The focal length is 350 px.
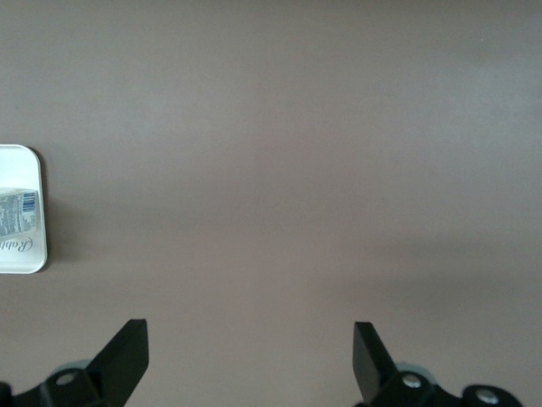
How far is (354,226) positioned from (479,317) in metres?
0.28

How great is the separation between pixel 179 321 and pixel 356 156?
41.8 centimetres

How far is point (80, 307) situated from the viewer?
0.62 meters

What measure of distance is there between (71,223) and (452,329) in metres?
0.69

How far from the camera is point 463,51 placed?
541 millimetres

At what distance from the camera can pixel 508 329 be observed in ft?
1.96

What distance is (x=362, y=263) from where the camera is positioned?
0.59 meters

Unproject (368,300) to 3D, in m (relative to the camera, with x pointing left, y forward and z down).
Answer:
(-0.169, 0.601, 0.168)

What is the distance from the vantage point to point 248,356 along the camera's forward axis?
0.62 metres

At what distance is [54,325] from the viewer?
62.9 centimetres

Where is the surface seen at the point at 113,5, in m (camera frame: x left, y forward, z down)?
(0.249, 0.552, -0.312)

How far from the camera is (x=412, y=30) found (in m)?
0.54

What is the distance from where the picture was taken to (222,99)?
0.57 meters

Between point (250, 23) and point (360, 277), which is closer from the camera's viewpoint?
point (250, 23)

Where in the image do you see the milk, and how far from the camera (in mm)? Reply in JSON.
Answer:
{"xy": [8, 216], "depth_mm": 541}

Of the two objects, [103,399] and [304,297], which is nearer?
[103,399]

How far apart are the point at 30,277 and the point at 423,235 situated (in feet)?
2.25

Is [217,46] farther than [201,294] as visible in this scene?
No
